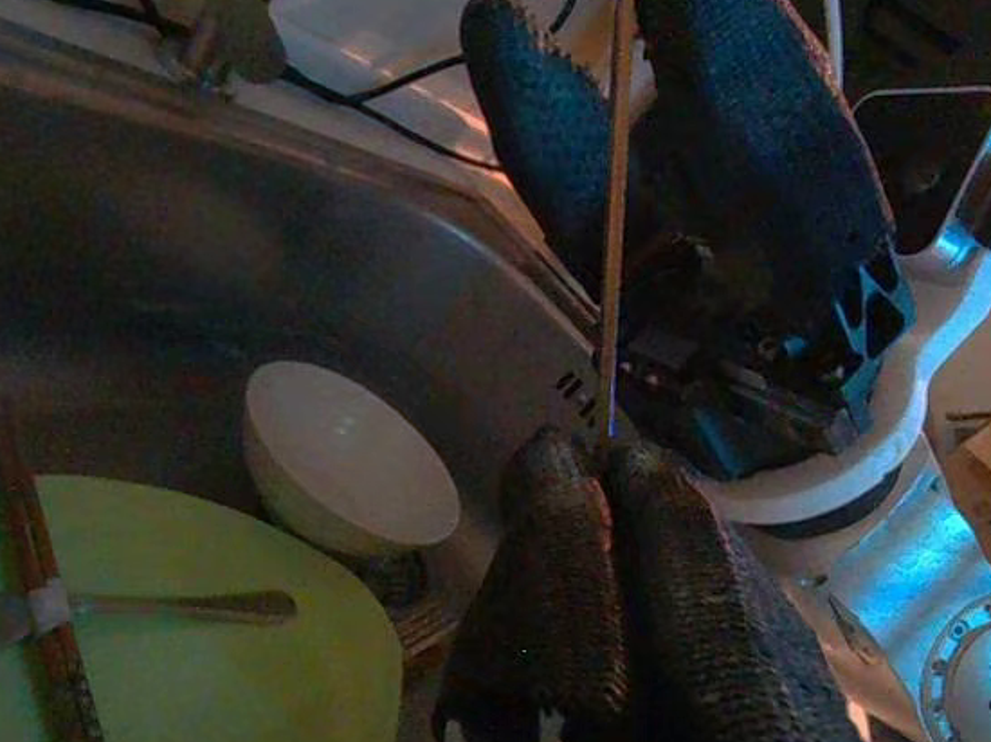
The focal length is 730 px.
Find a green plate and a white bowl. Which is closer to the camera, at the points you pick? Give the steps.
Green plate: at (247, 730), depth ≈ 30.9 cm
White bowl: at (352, 478), depth ≈ 44.0 cm
Depths: 30.9 < 44.0
Closer: green plate
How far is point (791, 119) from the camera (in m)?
0.108
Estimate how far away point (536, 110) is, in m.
0.135
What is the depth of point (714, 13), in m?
0.100
